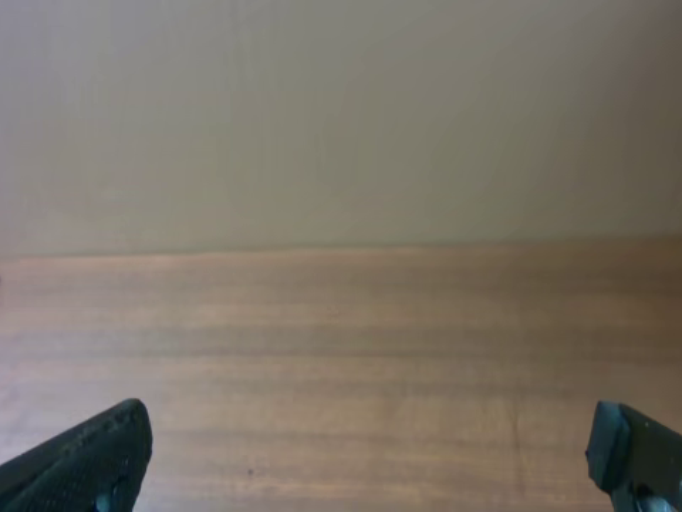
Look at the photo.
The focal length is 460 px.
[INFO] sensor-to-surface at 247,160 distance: 63.2 cm
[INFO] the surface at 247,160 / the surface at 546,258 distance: 41.7 cm
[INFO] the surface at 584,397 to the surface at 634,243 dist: 30.8 cm
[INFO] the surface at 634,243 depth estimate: 58.4 cm
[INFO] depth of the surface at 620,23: 48.5 cm
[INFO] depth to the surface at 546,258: 58.2 cm
